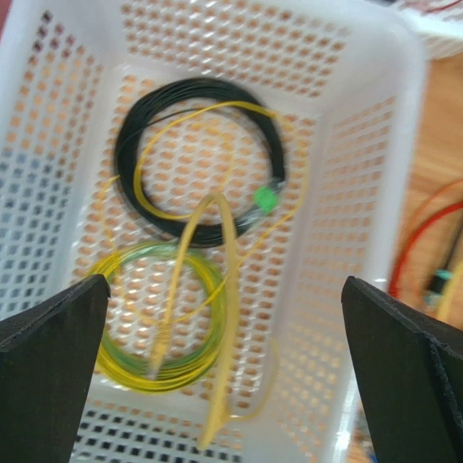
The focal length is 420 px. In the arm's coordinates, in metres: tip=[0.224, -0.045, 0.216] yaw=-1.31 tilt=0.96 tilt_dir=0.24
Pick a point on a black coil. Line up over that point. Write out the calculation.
Black coil: at (196, 87)
Going straight down, the gripper lands at: (218, 279)
Error right in the image ~ -0.021 m
Error up in the image ~ 0.160 m
Image right, in the arm's axes = (cos(yaw), sin(yaw)) = (cos(-1.31), sin(-1.31)) = (0.258, -0.966)
Image up, in the arm's axes = (-sin(yaw), cos(yaw)) = (0.966, 0.258)
Move = error right * image right + error up * image up = -0.021 * (0.258, -0.966) + 0.160 * (0.966, 0.258) = (0.149, 0.062) m
New position = tip + move = (0.224, -0.045) + (0.149, 0.062) = (0.373, 0.017) m
Length of the move = sqrt(0.149**2 + 0.062**2) = 0.161 m
Lined up before the move (within 0.02 m)? 0.161 >= 0.02, so no
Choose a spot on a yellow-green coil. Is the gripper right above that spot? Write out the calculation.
Yellow-green coil: at (162, 372)
Going straight down, the gripper lands at: (218, 279)
Error right in the image ~ -0.045 m
Error up in the image ~ -0.075 m
Image right, in the arm's axes = (cos(yaw), sin(yaw)) = (cos(-1.31), sin(-1.31)) = (0.258, -0.966)
Image up, in the arm's axes = (-sin(yaw), cos(yaw)) = (0.966, 0.258)
Move = error right * image right + error up * image up = -0.045 * (0.258, -0.966) + (-0.075) * (0.966, 0.258) = (-0.084, 0.024) m
New position = tip + move = (0.224, -0.045) + (-0.084, 0.024) = (0.140, -0.021) m
Length of the move = sqrt((-0.084)**2 + 0.024**2) = 0.087 m
Lined up (within 0.02 m)? 0.087 >= 0.02, so no
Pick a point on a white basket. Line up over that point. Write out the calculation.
White basket: at (379, 145)
Going straight down, the gripper lands at: (218, 279)
Error right in the image ~ 0.105 m
Error up in the image ~ 0.091 m
Image right, in the arm's axes = (cos(yaw), sin(yaw)) = (cos(-1.31), sin(-1.31)) = (0.258, -0.966)
Image up, in the arm's axes = (-sin(yaw), cos(yaw)) = (0.966, 0.258)
Move = error right * image right + error up * image up = 0.105 * (0.258, -0.966) + 0.091 * (0.966, 0.258) = (0.115, -0.078) m
New position = tip + move = (0.224, -0.045) + (0.115, -0.078) = (0.339, -0.123) m
Length of the move = sqrt(0.115**2 + (-0.078)**2) = 0.139 m
Lined up before the move (within 0.02 m)? 0.139 >= 0.02, so no
